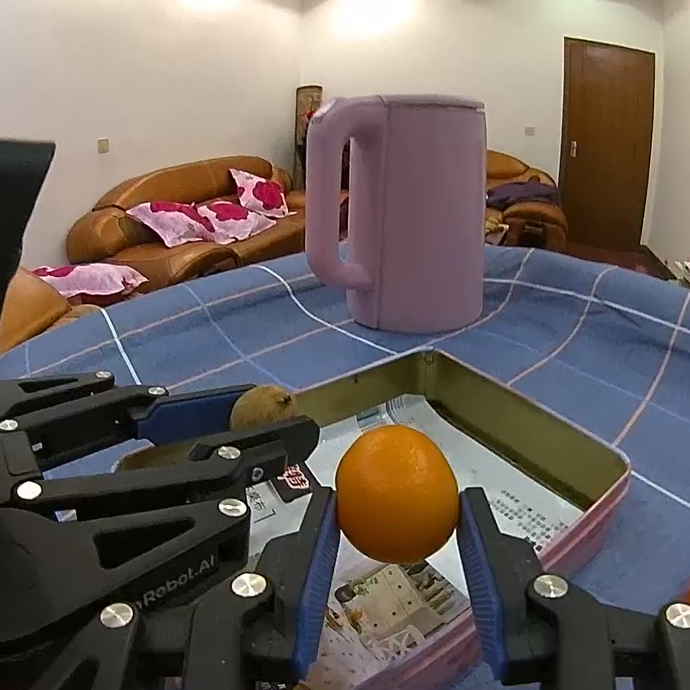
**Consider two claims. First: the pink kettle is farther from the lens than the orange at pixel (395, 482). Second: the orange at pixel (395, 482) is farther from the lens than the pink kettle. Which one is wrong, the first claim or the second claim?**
the second claim

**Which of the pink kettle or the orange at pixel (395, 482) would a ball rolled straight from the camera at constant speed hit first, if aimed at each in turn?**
the orange

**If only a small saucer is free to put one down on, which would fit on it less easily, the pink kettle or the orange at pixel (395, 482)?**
the pink kettle

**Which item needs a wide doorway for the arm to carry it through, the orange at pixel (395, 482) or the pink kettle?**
the pink kettle

